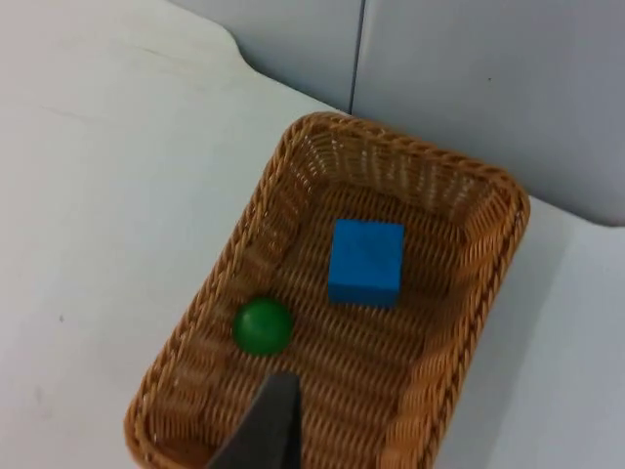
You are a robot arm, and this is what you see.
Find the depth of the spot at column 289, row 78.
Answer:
About 58.4cm.
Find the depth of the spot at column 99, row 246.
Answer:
About 48.8cm.
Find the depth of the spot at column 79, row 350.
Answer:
About 45.8cm.
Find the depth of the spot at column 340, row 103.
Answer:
About 57.4cm.
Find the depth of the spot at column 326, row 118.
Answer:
About 46.3cm.
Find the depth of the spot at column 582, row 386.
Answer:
About 45.3cm.
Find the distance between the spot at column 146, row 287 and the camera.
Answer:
Roughly 47.6cm from the viewpoint.
